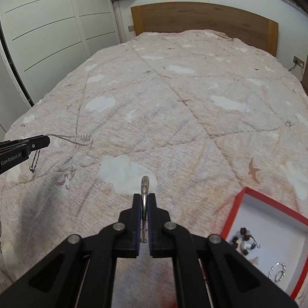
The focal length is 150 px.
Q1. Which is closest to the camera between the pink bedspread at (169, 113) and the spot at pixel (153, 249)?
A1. It's the spot at pixel (153, 249).

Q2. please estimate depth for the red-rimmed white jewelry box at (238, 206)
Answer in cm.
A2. Looks like 15.5cm.

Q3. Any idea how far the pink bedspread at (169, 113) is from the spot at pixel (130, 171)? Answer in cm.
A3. Looks like 16.9cm.

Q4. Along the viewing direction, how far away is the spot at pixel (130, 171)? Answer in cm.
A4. Roughly 24.1cm.

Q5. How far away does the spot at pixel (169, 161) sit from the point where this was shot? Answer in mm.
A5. Somewhere near 246mm.

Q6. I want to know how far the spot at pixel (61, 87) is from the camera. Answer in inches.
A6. Maybe 22.7in.

